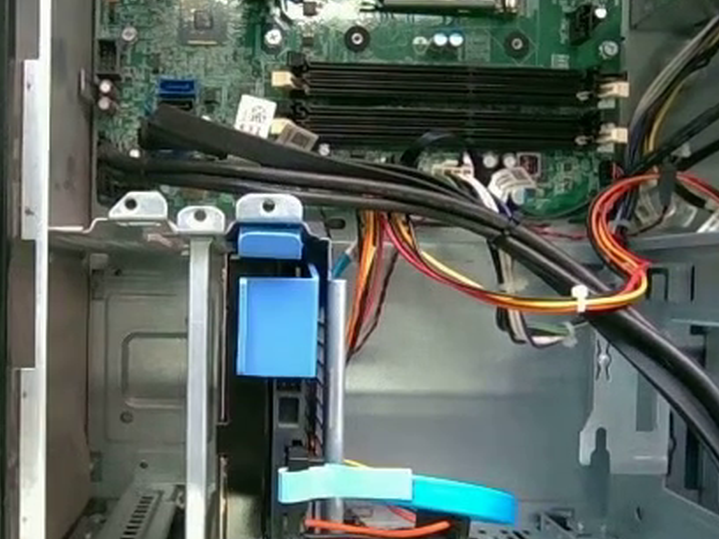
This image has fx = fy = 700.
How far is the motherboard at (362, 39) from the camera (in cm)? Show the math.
Actual size ≈ 24.5 cm
Edge pixels: (98, 37), (623, 42)
Apparent size = √((623 − 98)² + (42 − 37)²) = 525 px
Distance from the camera = focal length × actual size / apparent size = 700 × 24.5 / 525 = 32.7 cm
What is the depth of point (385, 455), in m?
0.343
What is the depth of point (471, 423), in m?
0.344
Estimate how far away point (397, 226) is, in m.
0.267
